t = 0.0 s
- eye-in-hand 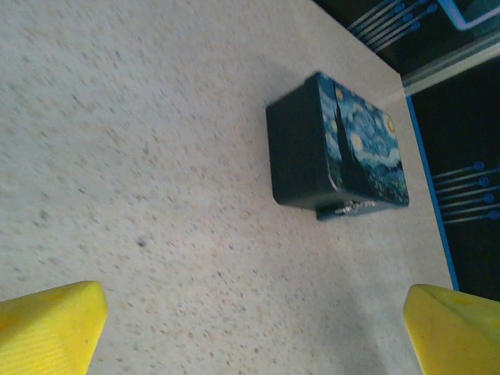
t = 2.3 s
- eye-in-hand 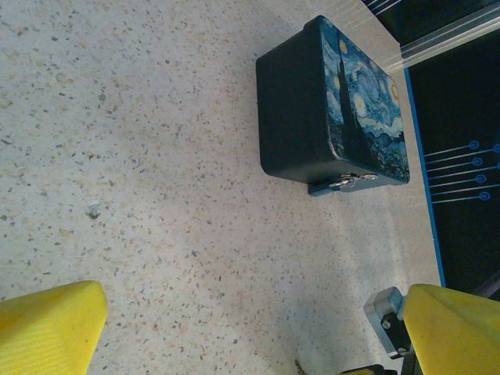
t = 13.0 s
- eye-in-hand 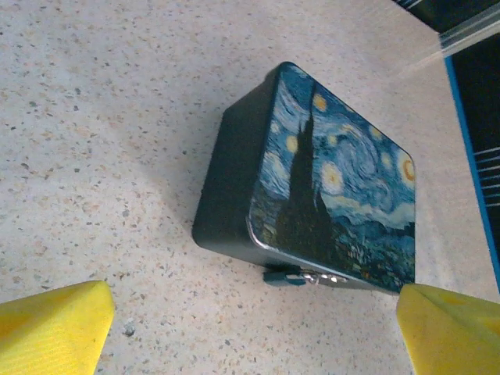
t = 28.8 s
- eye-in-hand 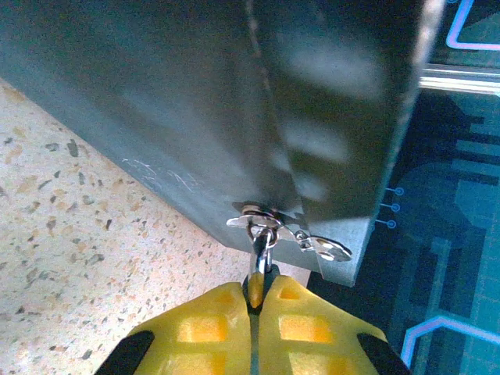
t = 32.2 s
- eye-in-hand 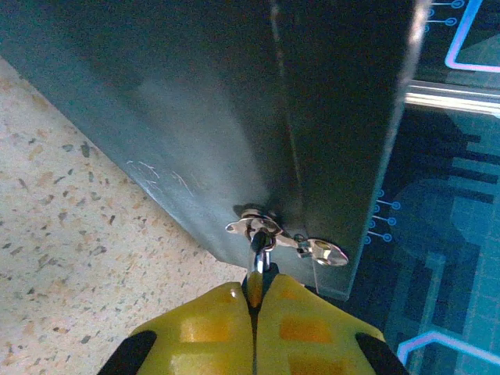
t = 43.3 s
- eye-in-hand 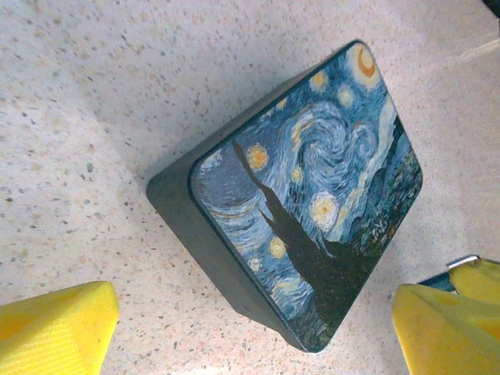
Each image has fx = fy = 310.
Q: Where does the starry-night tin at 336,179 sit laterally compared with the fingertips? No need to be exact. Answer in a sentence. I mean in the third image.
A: I'd say 0.06 metres to the right.
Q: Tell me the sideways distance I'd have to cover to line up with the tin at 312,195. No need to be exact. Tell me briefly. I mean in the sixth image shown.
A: Close to 0.03 metres to the right.
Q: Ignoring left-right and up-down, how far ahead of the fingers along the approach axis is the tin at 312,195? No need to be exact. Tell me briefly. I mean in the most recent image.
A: 0.09 metres or so.
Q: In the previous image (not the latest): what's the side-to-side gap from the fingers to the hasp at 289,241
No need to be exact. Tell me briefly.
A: Approximately 0.01 metres to the right.
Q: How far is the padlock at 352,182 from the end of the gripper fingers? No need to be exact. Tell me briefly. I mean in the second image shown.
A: About 0.24 metres.
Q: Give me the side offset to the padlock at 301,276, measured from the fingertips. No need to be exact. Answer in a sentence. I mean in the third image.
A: It comes to 0.03 metres to the right.
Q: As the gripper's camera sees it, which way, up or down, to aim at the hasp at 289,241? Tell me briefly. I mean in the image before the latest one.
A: In the picture, up.
